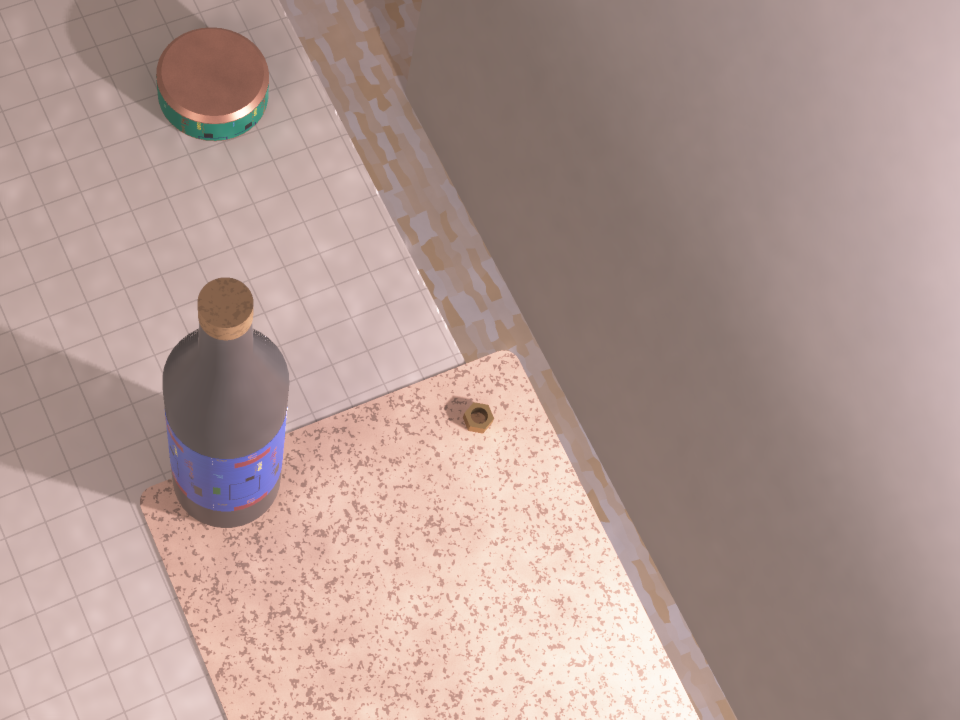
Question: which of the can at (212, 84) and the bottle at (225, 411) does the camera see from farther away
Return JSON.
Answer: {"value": "can"}

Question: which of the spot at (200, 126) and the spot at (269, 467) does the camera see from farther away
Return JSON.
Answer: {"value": "spot at (200, 126)"}

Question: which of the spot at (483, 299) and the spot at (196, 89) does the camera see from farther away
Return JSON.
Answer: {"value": "spot at (483, 299)"}

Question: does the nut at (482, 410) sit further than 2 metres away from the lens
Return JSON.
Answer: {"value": false}

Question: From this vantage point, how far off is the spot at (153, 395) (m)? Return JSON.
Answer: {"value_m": 1.17}

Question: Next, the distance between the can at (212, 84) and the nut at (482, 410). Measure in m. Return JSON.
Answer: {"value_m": 0.32}

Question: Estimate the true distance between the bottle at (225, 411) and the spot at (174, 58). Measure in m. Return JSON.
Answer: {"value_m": 0.39}

